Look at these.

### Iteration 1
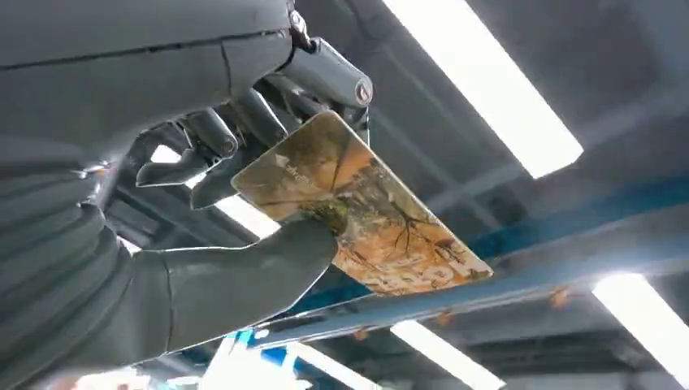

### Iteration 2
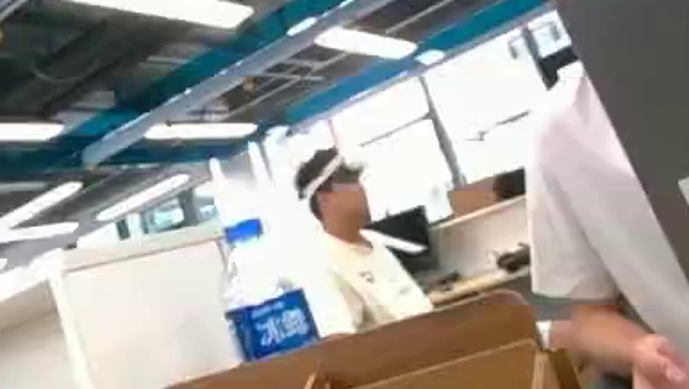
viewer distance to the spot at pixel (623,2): 0.32 meters
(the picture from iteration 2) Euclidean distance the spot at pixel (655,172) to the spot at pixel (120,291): 0.44 meters
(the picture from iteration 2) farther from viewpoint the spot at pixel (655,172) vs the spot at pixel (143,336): The spot at pixel (143,336)
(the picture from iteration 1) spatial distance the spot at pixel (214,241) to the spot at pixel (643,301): 3.35 meters
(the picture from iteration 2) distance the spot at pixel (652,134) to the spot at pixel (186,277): 0.45 meters
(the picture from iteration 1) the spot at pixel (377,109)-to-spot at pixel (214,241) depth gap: 1.43 meters
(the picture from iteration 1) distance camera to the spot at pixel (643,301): 1.93 meters
